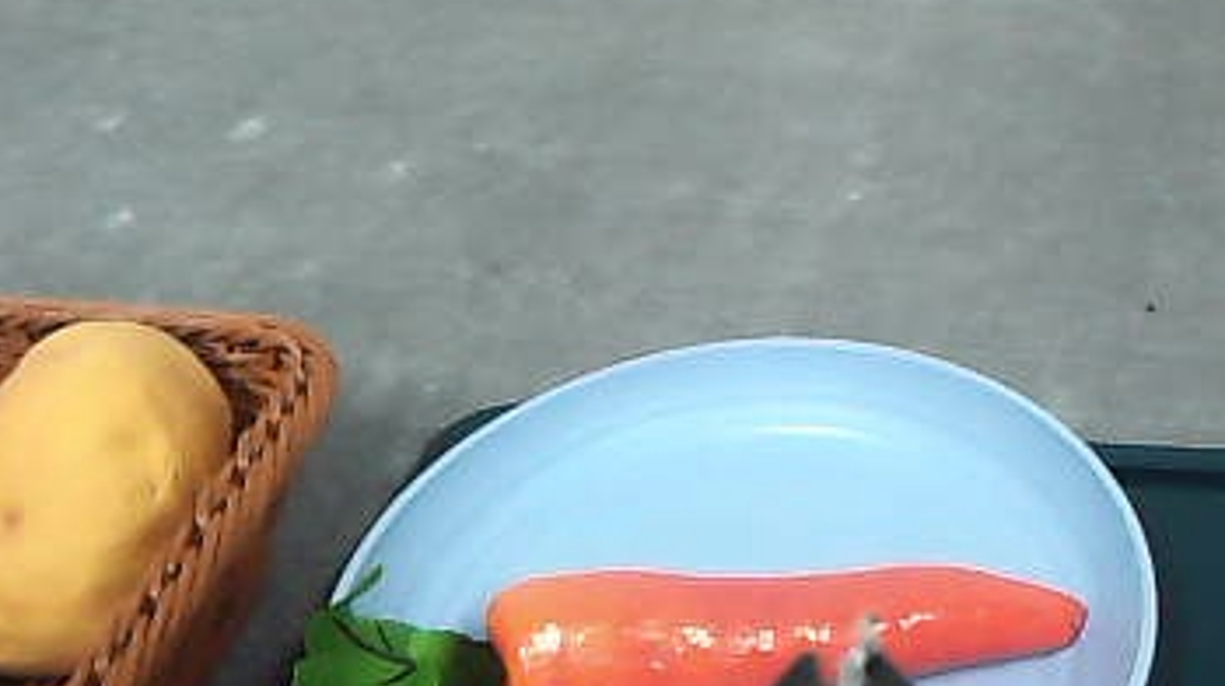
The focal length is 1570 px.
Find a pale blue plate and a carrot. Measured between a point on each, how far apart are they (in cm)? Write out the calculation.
Pale blue plate: at (764, 449), depth ≈ 44.3 cm
Carrot: at (617, 656), depth ≈ 35.0 cm
Difference across the image ≈ 5.1 cm
Depth difference = 44.3 - 35.0 = 9.3 cm
Distance = √(difference across the image² + depth difference²) = √(5.1² + 9.3²) = 10.6 cm
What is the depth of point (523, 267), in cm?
55.0
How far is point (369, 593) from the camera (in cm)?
39.1
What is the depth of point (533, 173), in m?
0.599
